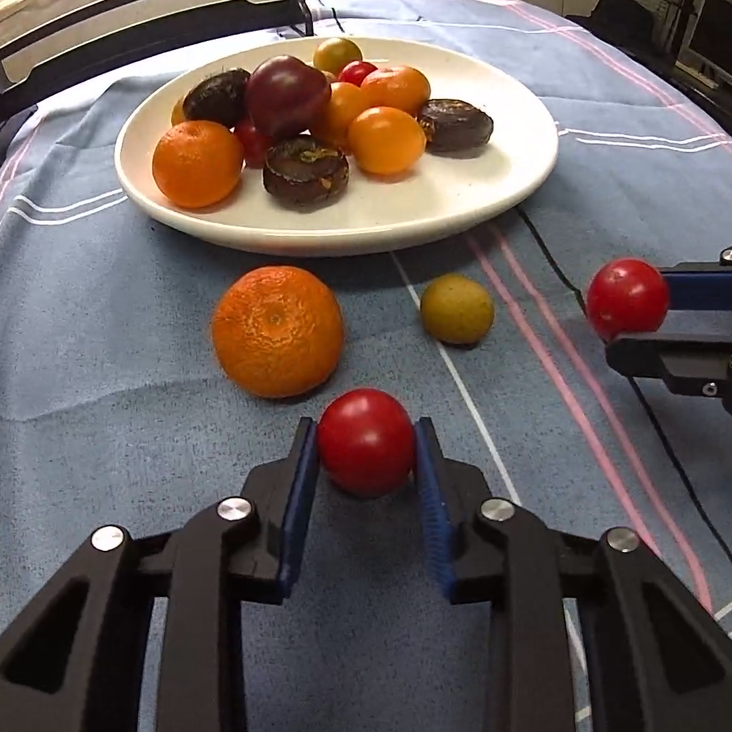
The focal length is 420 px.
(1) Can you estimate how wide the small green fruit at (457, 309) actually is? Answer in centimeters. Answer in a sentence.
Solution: My estimate is 2.7cm.
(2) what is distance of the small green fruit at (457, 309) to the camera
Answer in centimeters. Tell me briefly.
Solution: About 14.3cm.
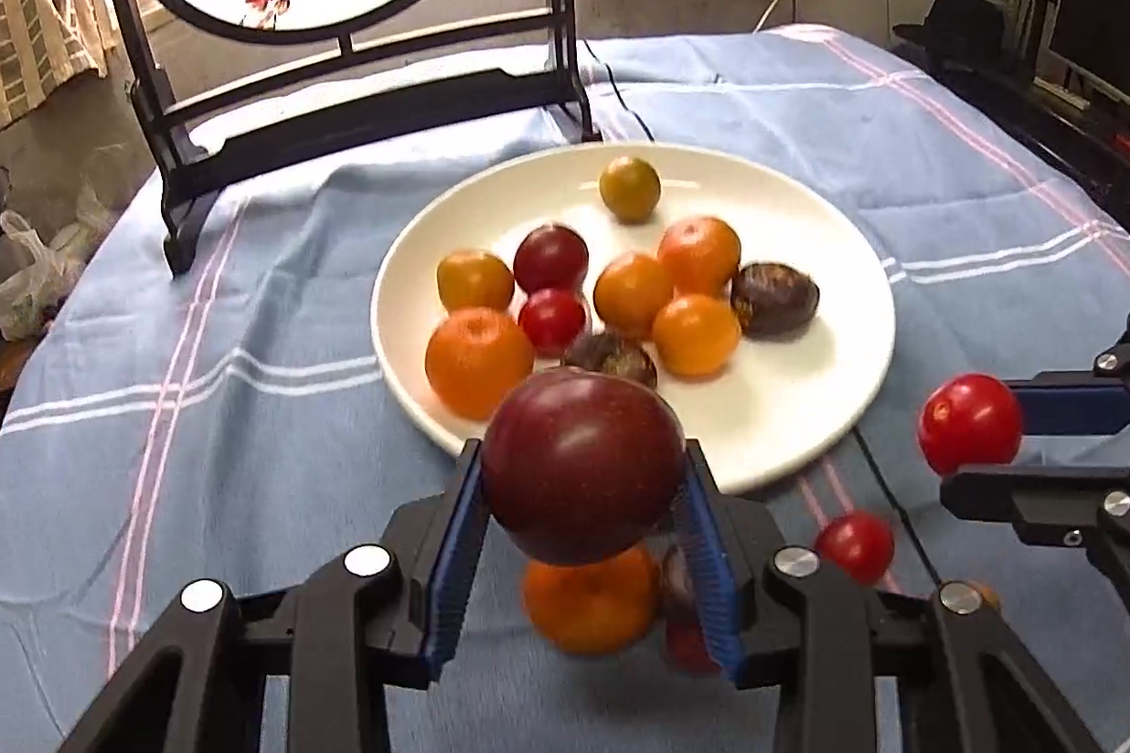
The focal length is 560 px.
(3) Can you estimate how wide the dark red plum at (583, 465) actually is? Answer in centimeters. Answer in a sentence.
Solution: My estimate is 3.8cm.
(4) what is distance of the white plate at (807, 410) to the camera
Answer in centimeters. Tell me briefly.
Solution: About 21.9cm.
